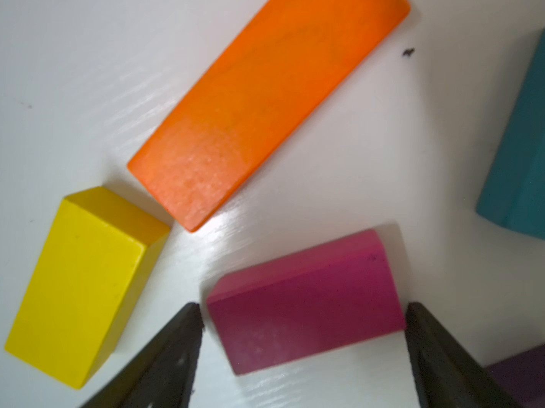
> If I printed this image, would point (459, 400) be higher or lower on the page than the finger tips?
lower
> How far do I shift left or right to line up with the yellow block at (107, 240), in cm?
left: 6 centimetres
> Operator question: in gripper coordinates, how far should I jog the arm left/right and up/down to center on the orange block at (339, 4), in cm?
right: 1 centimetre, then up: 10 centimetres
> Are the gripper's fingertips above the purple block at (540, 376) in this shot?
yes
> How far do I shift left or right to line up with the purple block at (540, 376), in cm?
right: 8 centimetres
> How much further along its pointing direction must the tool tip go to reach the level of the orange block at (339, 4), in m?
roughly 0.02 metres
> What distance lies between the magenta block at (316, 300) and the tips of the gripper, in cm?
roughly 2 centimetres
